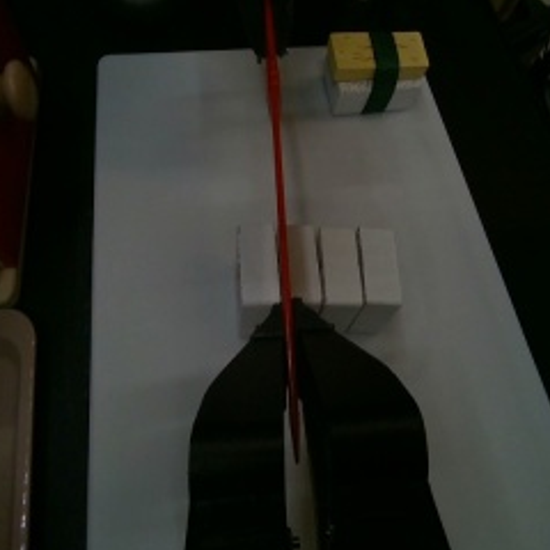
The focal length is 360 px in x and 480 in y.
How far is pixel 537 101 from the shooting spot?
1.067 feet

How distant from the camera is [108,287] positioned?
0.715 ft

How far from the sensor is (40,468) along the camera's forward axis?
18.1 cm

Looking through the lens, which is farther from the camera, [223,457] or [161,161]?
[161,161]

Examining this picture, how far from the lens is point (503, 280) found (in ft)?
0.845

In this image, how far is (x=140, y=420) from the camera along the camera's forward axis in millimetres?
198

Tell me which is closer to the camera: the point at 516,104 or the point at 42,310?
the point at 42,310

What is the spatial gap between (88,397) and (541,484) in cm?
26.5

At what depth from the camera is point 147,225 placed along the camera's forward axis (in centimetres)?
23.5

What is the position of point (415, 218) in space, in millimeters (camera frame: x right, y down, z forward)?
(105, -31, 265)

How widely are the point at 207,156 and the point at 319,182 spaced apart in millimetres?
82

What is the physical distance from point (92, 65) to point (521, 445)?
0.352 metres

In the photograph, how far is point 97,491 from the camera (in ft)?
0.603

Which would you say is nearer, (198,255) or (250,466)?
(250,466)

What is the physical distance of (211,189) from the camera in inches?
9.85

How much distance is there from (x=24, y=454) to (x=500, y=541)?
24.9 cm

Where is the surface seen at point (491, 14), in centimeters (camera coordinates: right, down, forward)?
(22.0, -19.8, 35.7)

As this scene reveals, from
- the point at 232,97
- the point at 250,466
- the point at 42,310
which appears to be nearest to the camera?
the point at 250,466

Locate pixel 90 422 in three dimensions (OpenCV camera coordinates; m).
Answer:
(-0.099, 0.060, 0.193)

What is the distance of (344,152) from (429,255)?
85 mm

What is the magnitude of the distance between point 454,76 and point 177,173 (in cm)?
25.5

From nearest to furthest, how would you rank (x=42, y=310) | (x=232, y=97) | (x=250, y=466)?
(x=250, y=466)
(x=42, y=310)
(x=232, y=97)

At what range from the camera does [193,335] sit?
216 mm
